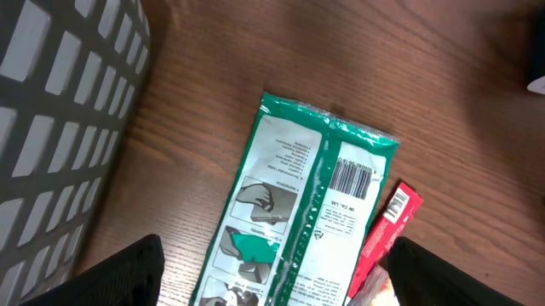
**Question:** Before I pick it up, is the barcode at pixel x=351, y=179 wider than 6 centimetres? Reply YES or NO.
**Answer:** NO

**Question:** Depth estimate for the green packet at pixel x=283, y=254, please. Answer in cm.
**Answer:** About 24.8 centimetres

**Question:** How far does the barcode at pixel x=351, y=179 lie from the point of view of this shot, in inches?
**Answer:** About 10.2 inches

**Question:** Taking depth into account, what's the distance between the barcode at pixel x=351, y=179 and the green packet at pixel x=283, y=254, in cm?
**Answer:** About 9.3 centimetres

